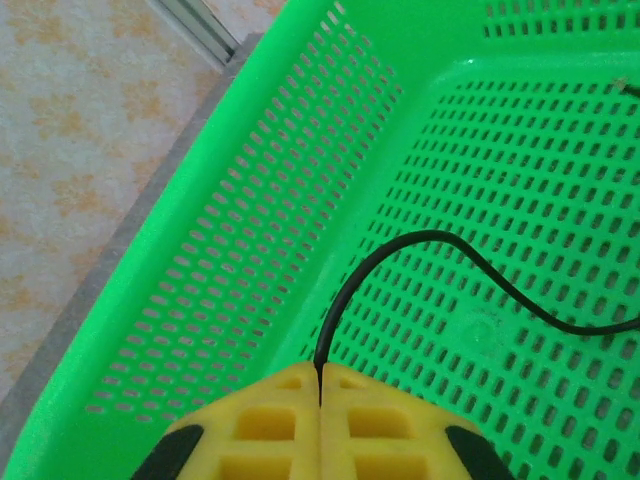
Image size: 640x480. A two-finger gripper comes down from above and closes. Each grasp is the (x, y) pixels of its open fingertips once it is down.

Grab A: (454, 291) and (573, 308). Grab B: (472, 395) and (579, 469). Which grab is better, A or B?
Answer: A

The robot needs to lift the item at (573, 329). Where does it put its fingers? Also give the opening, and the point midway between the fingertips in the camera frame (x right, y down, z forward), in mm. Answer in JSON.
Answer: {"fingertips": [[512, 356], [545, 248]], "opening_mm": 41, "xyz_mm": [72, 23, 137]}

